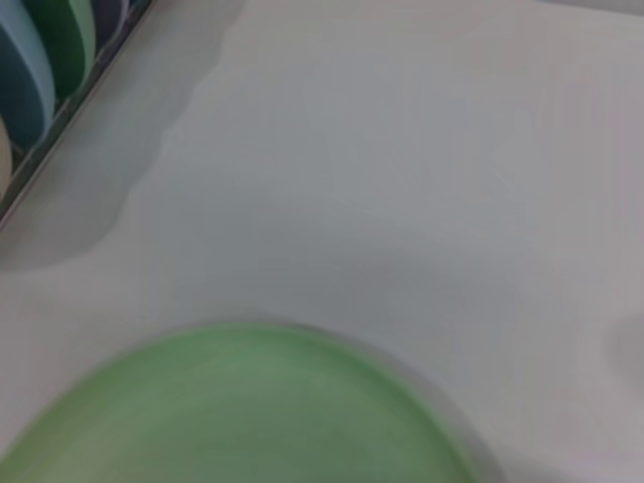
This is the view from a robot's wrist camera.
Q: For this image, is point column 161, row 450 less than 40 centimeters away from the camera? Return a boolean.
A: True
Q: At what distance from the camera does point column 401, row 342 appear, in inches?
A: 10.0 inches.
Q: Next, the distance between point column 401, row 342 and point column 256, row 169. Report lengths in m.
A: 0.119 meters.
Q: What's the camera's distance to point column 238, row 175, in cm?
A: 31.1 centimeters.
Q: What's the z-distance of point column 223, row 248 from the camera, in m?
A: 0.291 meters.
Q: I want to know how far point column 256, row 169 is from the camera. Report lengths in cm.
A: 31.1 centimeters.
